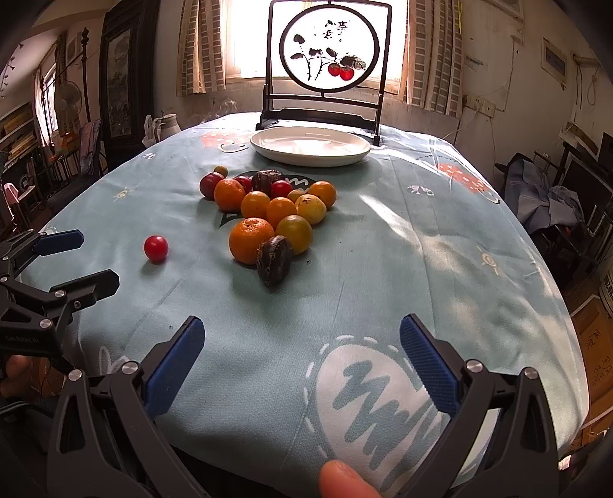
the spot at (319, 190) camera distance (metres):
0.293
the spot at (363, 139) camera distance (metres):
0.487
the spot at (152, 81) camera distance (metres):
1.102
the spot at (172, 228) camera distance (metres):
0.270
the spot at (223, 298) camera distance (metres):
0.193
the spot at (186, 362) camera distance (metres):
0.084
